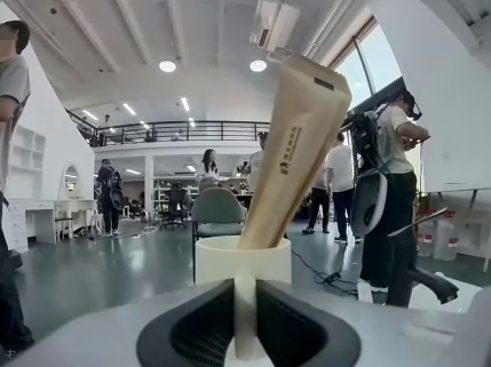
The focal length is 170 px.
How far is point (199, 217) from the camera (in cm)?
132.1
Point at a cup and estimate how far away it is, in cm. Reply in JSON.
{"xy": [219, 257], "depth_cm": 11.1}
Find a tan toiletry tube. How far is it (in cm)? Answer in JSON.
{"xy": [313, 95], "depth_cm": 8.9}
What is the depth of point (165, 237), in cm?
314.8
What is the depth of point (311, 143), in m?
0.10
